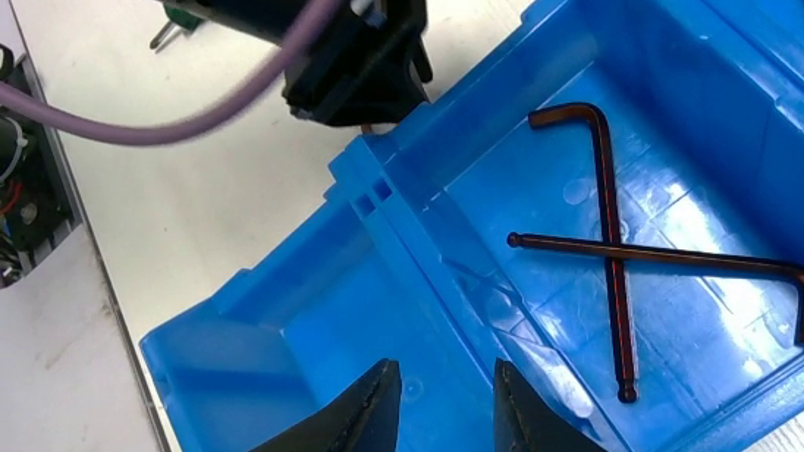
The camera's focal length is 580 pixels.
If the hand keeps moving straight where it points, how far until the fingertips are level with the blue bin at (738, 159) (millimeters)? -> ~140 mm.
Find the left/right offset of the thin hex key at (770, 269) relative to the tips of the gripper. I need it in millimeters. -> 155 mm to the right.
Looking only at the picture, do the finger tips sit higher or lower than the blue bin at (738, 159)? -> Lower.
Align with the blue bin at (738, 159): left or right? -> Right.
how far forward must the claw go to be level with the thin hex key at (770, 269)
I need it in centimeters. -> ~11.5 cm.
